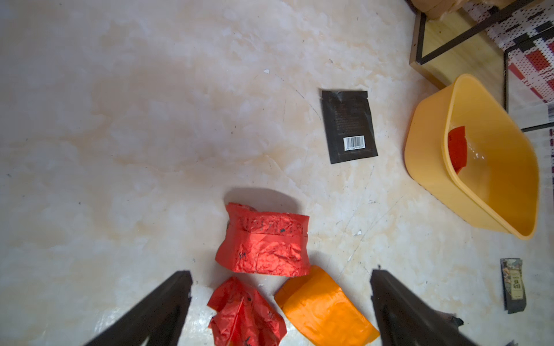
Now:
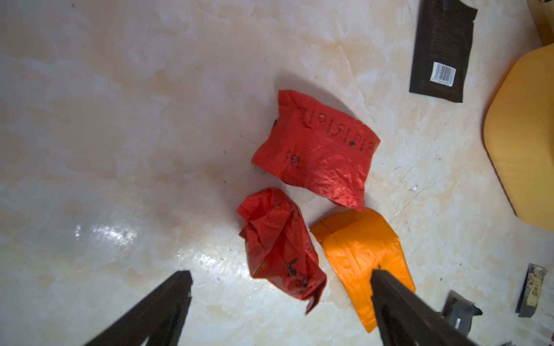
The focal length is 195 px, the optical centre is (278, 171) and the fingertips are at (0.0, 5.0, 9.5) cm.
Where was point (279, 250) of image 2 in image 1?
[238, 331]
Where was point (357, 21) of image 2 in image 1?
[275, 134]
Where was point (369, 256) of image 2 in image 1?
[321, 309]
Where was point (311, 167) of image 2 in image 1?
[255, 257]
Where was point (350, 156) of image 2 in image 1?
[283, 240]
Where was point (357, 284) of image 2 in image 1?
[319, 334]
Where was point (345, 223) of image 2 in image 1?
[299, 285]
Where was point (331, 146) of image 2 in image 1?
[266, 238]
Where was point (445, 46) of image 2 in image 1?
[349, 124]
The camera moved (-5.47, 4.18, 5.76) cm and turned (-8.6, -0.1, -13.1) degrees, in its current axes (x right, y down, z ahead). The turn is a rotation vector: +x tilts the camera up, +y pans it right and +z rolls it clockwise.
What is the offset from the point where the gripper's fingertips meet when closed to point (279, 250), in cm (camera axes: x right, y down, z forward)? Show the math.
In image 1: (238, 331)
Lens distortion: small
With the camera's turn undone = (238, 331) rotated by (8.6, 0.1, 13.1) degrees = (214, 276)
Shift in x = 214 − 279 = -65 px
Pixels from centre = 214 − 278 = -64 px
Depth = (focal length × move right − pixels from centre × move ahead) / shift = (195 × (-5.47) − (-64) × 5.76) / (-65) = (-1066.65 − (-368.64)) / (-65) = -698.01 / (-65) = 10.7 cm
Right of the camera ≈ 0.1 cm
Down from the camera ≈ 4.1 cm
Offset = (right, down, depth) − fingertips = (0.1, 4.1, 10.7) − (0.0, 5.0, 9.5) = (0.1, -0.9, 1.2) cm
Between the fingers? no
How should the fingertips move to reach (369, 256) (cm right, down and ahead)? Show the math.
In image 1: (321, 309)
Lens distortion: small
With the camera's turn undone = (321, 309) rotated by (8.6, 0.1, 13.1) degrees = (291, 275)
Shift in x = 291 − 369 = -78 px
Pixels from centre = 291 − 278 = 13 px
Depth = (focal length × move right − pixels from centre × move ahead) / shift = (195 × (-5.47) − 13 × 5.76) / (-78) = (-1066.65 − 74.88) / (-78) = -1141.53 / (-78) = 14.6 cm
Right of the camera ≈ 6.8 cm
Down from the camera ≈ 6.0 cm
Offset = (right, down, depth) − fingertips = (6.8, 6.0, 14.6) − (0.0, 5.0, 9.5) = (6.8, 1.0, 5.1) cm
Between the fingers? no
